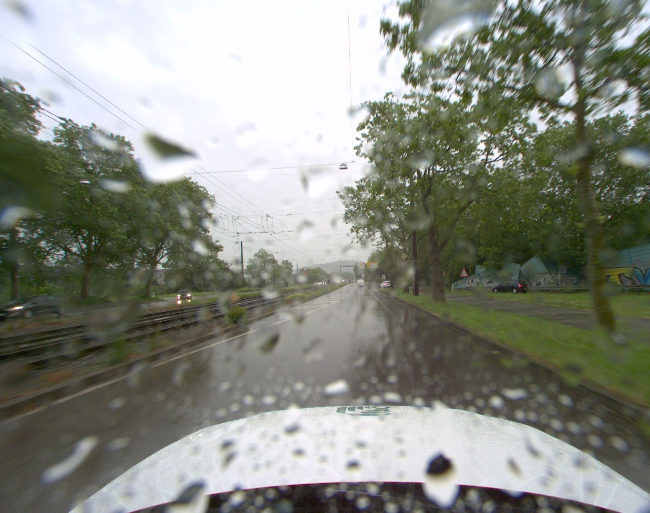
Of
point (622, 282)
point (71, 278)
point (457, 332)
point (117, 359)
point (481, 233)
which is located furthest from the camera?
point (71, 278)

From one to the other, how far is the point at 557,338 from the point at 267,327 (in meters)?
8.23

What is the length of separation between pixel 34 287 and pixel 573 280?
58.3m

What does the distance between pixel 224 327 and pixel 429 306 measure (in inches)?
380

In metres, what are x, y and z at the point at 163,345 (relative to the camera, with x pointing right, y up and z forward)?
(-3.53, -1.96, 7.67)

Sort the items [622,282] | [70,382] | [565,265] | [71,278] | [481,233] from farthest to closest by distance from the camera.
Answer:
[71,278]
[481,233]
[565,265]
[622,282]
[70,382]

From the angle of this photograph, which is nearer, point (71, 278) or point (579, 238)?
point (579, 238)

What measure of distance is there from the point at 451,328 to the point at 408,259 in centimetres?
1782

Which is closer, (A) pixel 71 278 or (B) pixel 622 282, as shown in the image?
(B) pixel 622 282

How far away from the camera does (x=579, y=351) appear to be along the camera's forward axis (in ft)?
16.9

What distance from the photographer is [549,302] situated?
16522mm

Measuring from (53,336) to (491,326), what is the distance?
1296cm

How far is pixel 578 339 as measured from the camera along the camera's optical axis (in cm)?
605

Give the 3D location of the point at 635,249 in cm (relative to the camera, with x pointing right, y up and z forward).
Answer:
(2853, 70, 2775)

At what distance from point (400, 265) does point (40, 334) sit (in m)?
22.3

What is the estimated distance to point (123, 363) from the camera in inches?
242

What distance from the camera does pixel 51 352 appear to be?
875cm

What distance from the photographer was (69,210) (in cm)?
3328

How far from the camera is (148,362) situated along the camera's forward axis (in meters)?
6.60

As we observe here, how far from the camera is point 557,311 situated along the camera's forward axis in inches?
521

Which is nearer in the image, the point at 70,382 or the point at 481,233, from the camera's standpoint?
the point at 70,382

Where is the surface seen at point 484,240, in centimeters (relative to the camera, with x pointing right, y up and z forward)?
(2137, 209, 4244)

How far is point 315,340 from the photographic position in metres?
8.42
